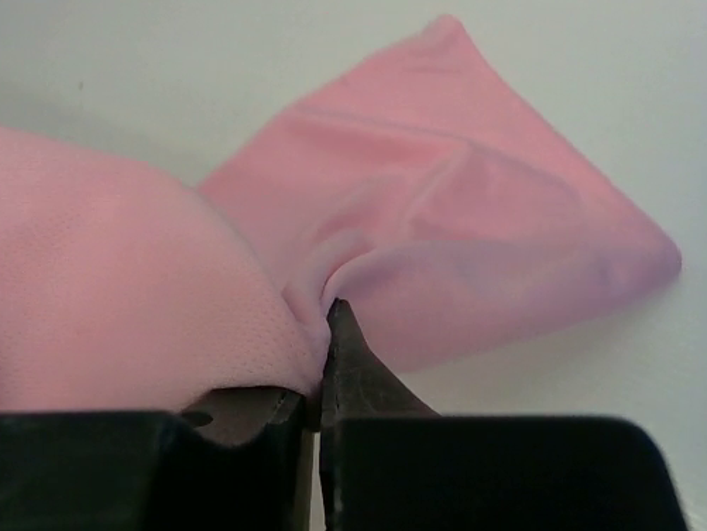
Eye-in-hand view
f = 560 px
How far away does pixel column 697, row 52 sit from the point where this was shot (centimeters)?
39.4 centimeters

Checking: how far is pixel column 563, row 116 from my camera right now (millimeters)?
387 millimeters

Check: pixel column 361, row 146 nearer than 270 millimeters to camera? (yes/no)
No

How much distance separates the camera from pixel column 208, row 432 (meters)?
0.068 meters

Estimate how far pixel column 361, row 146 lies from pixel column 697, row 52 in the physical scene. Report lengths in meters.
0.252 meters

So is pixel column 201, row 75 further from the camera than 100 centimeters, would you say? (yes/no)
No

